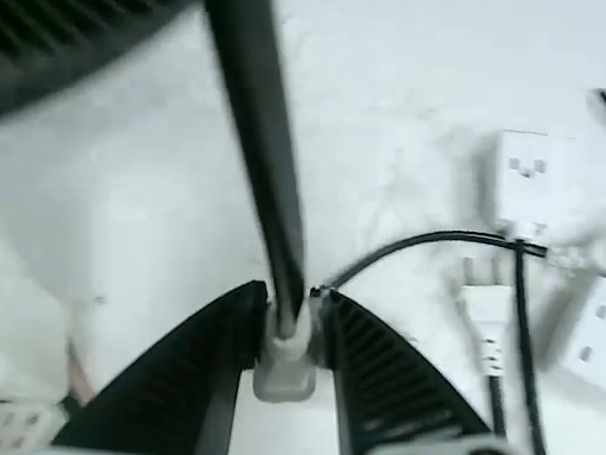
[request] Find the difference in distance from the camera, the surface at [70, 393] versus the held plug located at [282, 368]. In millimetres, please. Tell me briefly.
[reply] 110mm.
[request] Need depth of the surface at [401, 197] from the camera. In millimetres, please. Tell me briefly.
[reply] 280mm, roughly.
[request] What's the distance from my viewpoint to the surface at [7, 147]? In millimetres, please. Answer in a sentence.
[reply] I'd estimate 294mm.
